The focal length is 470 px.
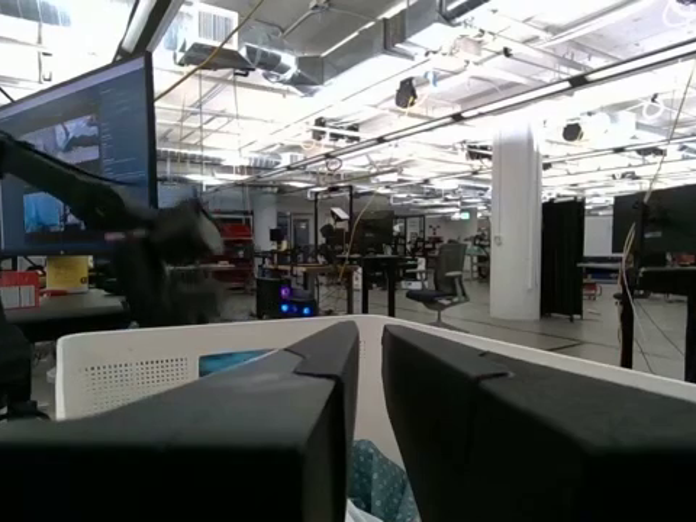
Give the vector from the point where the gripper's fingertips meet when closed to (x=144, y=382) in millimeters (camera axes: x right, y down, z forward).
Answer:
(-186, 88, 297)

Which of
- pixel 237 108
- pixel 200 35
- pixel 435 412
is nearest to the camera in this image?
pixel 435 412

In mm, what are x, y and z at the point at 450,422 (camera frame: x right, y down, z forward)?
(14, 22, 64)

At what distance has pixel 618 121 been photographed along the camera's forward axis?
18.077 feet

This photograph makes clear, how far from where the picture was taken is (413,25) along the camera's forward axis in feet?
12.554

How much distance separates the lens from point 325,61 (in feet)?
14.956

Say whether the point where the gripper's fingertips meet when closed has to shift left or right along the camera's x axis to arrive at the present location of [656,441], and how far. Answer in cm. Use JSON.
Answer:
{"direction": "right", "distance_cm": 2.0}

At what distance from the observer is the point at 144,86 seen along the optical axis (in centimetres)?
98.1

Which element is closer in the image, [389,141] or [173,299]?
[173,299]

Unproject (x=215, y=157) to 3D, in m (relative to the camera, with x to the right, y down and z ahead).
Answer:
(-1.565, -1.219, 5.468)

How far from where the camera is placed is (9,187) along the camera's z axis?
3.862ft

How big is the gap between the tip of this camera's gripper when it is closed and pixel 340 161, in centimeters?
595.0

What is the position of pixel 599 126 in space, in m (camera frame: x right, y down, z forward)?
(2.909, -1.554, 5.571)

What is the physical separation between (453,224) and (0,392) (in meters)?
5.915

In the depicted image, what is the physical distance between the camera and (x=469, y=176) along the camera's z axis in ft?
20.067

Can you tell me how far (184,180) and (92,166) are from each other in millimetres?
4620

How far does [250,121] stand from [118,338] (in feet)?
17.933

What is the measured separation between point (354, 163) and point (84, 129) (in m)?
4.999

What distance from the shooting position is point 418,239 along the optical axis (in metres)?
6.088

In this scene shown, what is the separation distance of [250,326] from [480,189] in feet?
20.032

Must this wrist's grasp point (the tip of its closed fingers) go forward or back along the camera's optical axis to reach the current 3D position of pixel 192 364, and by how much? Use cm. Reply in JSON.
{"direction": "forward", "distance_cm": 30.7}

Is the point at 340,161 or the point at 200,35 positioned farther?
the point at 340,161

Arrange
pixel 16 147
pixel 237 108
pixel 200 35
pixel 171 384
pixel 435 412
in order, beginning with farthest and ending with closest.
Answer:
pixel 237 108 > pixel 200 35 > pixel 16 147 > pixel 171 384 > pixel 435 412

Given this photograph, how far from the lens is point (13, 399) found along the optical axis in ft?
2.001

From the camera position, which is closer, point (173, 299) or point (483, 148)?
point (173, 299)

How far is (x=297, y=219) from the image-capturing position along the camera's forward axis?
5.720 meters

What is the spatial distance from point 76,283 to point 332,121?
195.66 inches
